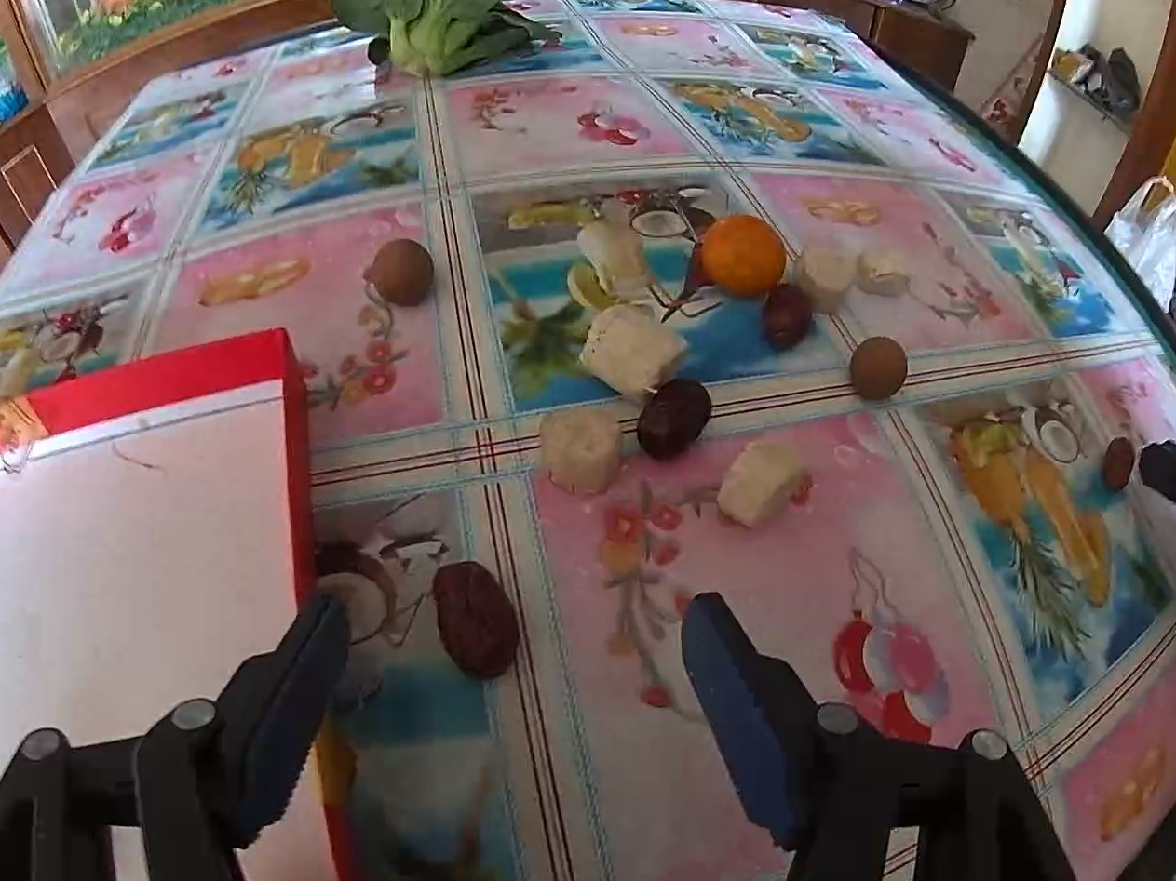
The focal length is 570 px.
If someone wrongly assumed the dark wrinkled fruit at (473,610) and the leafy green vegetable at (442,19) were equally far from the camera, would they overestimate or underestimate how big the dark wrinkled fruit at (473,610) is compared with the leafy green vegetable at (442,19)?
overestimate
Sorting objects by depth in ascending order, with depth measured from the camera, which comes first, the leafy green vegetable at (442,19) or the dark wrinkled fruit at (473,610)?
the dark wrinkled fruit
